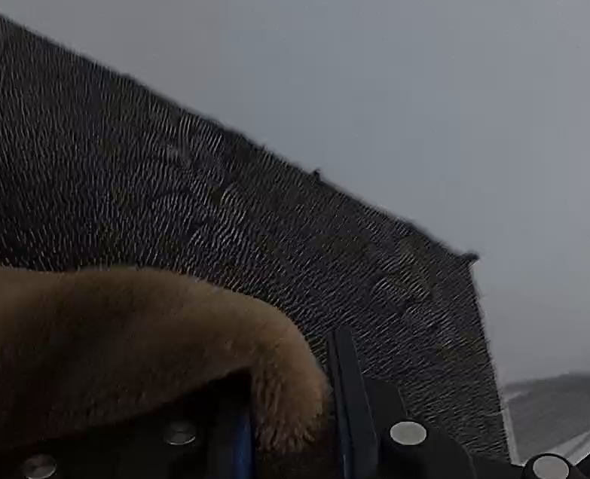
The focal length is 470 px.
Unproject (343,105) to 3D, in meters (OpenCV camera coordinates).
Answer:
(0.037, -0.104, 0.346)

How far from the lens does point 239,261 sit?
30.8 cm

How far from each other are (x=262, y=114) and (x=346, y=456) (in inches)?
12.16

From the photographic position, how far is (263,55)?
317 mm

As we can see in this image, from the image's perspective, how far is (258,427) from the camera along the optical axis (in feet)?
0.280

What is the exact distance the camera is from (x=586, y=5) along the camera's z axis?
10.59 inches

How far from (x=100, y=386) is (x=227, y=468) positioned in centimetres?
3.2

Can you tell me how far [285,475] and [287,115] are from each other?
30.3 cm

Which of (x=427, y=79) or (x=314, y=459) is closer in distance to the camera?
(x=314, y=459)

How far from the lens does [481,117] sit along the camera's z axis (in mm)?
350

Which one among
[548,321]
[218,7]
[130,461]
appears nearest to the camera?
[130,461]

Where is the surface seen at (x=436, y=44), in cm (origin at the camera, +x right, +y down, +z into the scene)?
(10.4, -14.2, 30.7)

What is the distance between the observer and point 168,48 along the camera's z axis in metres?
0.310

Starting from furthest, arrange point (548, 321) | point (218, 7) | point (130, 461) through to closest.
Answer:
1. point (548, 321)
2. point (218, 7)
3. point (130, 461)

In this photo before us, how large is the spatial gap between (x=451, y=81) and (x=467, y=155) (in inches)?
2.94

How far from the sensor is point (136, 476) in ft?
0.210

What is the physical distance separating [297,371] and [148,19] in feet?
0.967

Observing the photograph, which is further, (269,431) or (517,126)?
(517,126)

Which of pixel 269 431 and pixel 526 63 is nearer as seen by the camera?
pixel 269 431

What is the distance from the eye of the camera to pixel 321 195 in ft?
1.345

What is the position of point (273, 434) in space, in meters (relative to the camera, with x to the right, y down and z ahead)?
(-0.004, 0.038, 0.085)

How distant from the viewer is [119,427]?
0.082m

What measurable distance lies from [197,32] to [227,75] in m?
0.040
